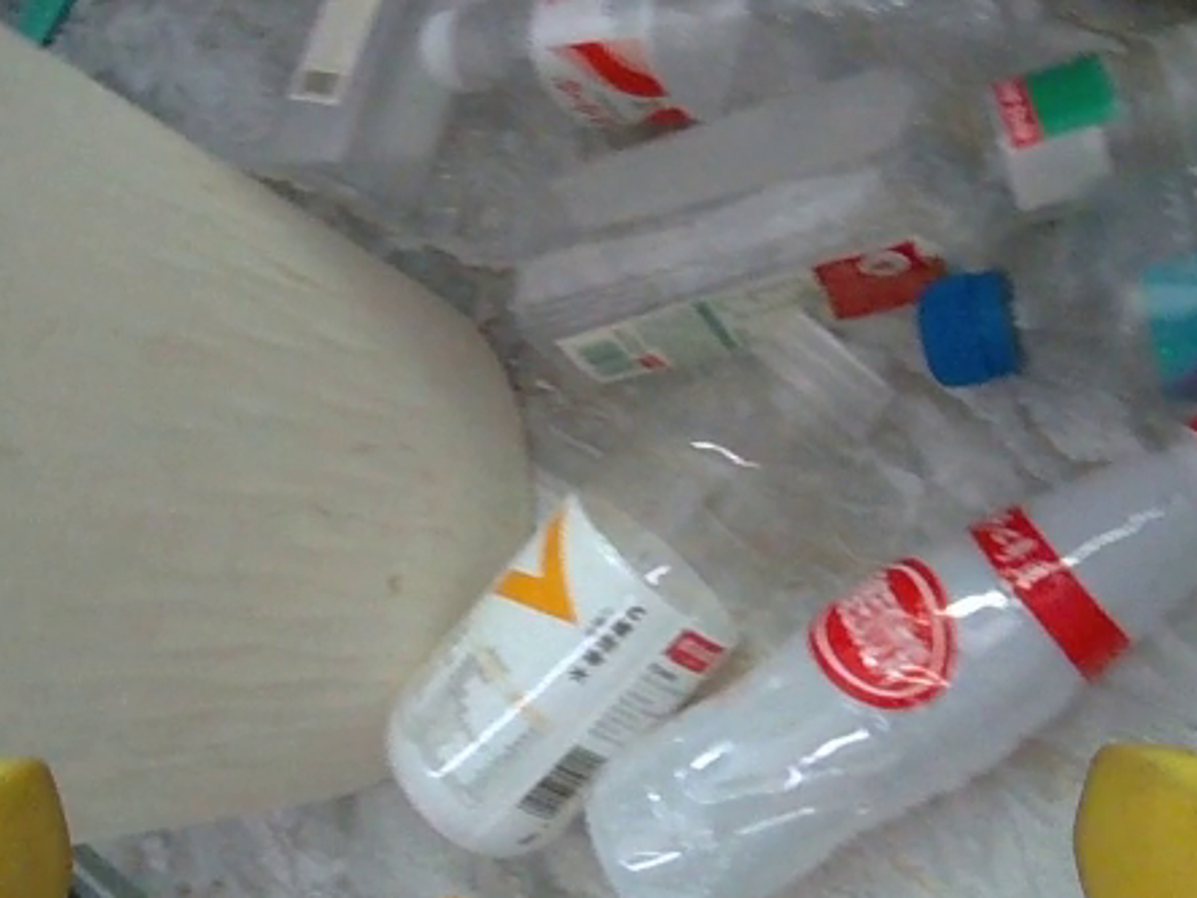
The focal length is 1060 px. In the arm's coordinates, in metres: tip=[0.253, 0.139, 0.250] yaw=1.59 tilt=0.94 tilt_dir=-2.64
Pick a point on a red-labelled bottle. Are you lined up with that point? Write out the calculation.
Red-labelled bottle: pixel (958, 662)
Going straight down, the gripper lands at: (1045, 790)
Gap right in the picture ≈ -0.007 m
Gap up in the picture ≈ 0.029 m
Picture right, in the arm's axes = (cos(yaw), sin(yaw)) = (cos(1.59), sin(1.59)) = (-0.019, 1.000)
Picture up, in the arm's axes = (-sin(yaw), cos(yaw)) = (-1.000, -0.019)
Move = gap right × picture right + gap up × picture up = -0.007 × (-0.019, 1.000) + 0.029 × (-1.000, -0.019) = (-0.029, -0.008) m
Goal = tip + move = (0.253, 0.139) + (-0.029, -0.008) = (0.224, 0.131) m
Distance to move = √((-0.029)² + (-0.008)²) = 0.030 m
Lined up (within 0.02 m)? 0.030 ≥ 0.02, so no
